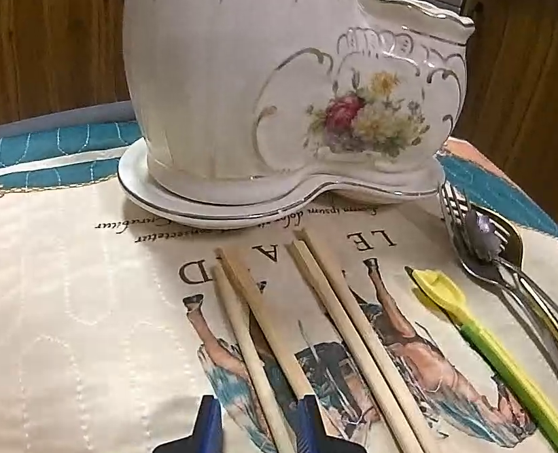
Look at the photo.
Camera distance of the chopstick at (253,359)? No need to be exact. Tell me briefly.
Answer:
139 mm from the camera.
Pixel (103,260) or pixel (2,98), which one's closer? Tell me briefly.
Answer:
That would be pixel (103,260).
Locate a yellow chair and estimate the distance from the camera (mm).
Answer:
I can't see the yellow chair here.
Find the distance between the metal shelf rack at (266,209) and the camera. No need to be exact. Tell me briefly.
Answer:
There isn't a metal shelf rack in this view.
